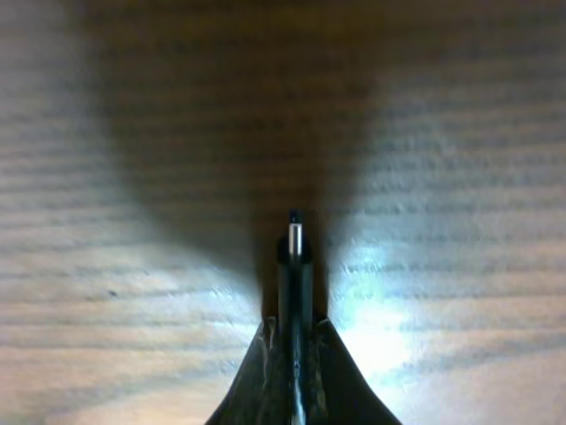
Compute the depth of pixel 228,329 in camera coordinates.
1: 3.8 inches
2: 6.5 inches
1: 3.8 inches

What's the distance from my viewpoint to pixel 550,396?
1: 4.4 inches
2: 2.0 inches
1: 4.4 inches

What depth would a depth sensor at the camera report for pixel 99,79?
1: 0.5 inches
2: 2.3 inches
3: 0.9 inches
4: 1.4 inches
2: 2.3 inches

Give the depth of pixel 436,148 relative to the camera.
1: 1.2 inches
2: 2.6 inches
3: 5.4 inches
4: 0.6 inches
2: 2.6 inches

How far is pixel 177,165 from me, looking through this camera?
1: 0.7 inches
2: 5.4 inches
3: 2.7 inches
4: 1.3 inches
3: 2.7 inches

